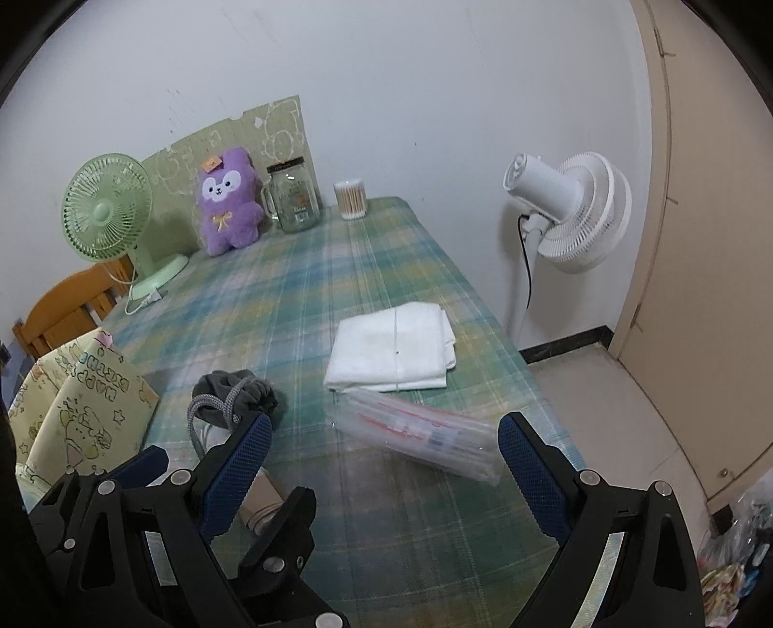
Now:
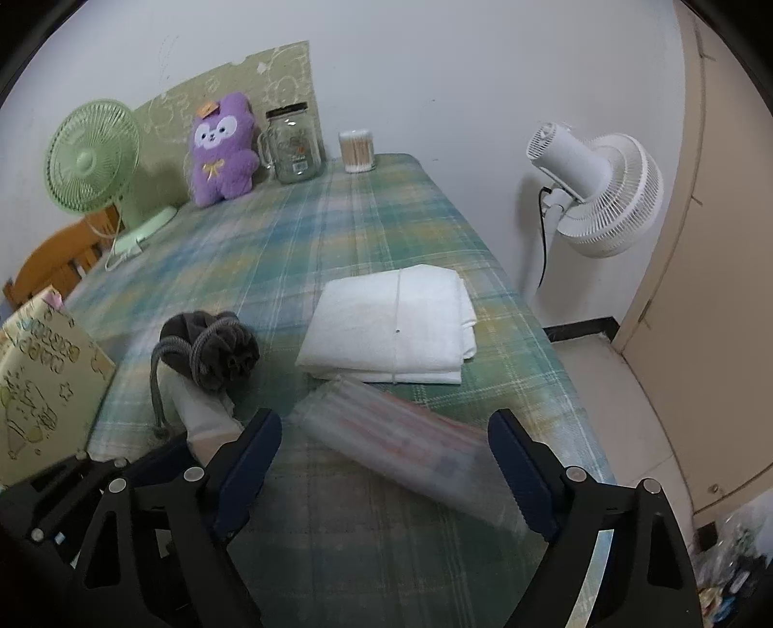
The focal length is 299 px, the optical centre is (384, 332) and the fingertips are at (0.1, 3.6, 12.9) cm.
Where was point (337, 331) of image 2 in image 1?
[353, 357]
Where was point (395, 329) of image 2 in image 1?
[395, 351]
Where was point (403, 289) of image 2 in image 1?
[399, 322]
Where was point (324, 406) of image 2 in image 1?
[348, 410]
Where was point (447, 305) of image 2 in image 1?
[433, 331]
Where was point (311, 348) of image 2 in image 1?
[335, 370]
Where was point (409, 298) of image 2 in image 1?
[404, 328]
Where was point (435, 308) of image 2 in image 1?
[424, 334]
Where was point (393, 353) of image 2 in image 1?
[395, 369]
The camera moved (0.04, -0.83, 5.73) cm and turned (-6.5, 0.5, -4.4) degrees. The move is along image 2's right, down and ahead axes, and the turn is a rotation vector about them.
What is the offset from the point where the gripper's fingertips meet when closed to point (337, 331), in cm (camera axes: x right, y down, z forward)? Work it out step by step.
Same point in image 1: (353, 357)
Lens distortion: small
With the camera's turn undone = (353, 357) rotated by (6.5, -0.5, 4.4) degrees = (350, 321)
Parallax in x = 350 - 337 = 13 px
Pixels from centre = 350 - 384 = -34 px
Depth = (focal length * move right - pixels from centre * move ahead) / parallax = (299 * 0.04 - (-34) * 5.73) / 13 = (11.96 - (-194.82)) / 13 = 206.78 / 13 = 15.9 cm
Right of the camera = (x - centre x) * depth / focal length = (337 - 384) * 15.9 / 299 = -2.5 cm
Down from the camera = (y - centre y) * depth / focal length = (331 - 332) * 15.9 / 299 = -0.1 cm
From the fingertips = (right, down, depth) - fingertips = (-2.5, -0.1, 15.9) - (0.1, 3.6, 12.9) = (-2.6, -3.7, 3.0) cm
Between the fingers? no
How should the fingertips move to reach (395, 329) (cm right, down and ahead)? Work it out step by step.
Same point in image 1: (395, 351)
Lens distortion: small
With the camera's turn undone = (395, 351) rotated by (6.5, -0.5, 4.4) degrees = (392, 318)
Parallax in y = 318 - 329 = -11 px
Pixels from centre = 318 - 332 = -14 px
Depth = (focal length * move down - pixels from centre * move ahead) / parallax = (299 * (-0.83) - (-14) * 5.73) / (-11) = (-248.17 - (-80.22)) / (-11) = -167.95 / (-11) = 15.3 cm
Right of the camera = (x - centre x) * depth / focal length = (395 - 384) * 15.3 / 299 = 0.6 cm
Down from the camera = (y - centre y) * depth / focal length = (329 - 332) * 15.3 / 299 = -0.2 cm
From the fingertips = (right, down, depth) - fingertips = (0.6, -0.2, 15.3) - (0.1, 3.6, 12.9) = (0.5, -3.8, 2.4) cm
Between the fingers? no
